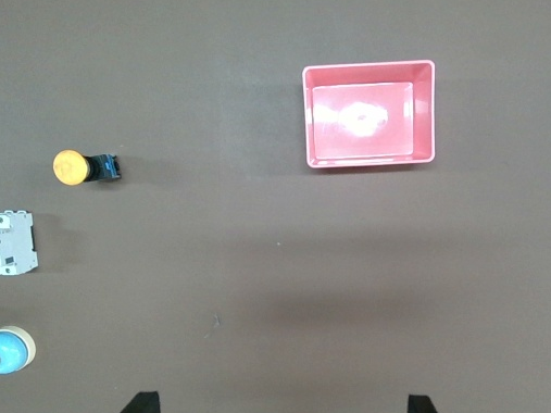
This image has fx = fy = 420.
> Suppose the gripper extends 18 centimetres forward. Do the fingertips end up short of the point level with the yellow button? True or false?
True.
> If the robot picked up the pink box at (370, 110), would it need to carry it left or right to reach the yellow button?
left
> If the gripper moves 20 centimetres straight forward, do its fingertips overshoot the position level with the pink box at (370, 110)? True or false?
False.
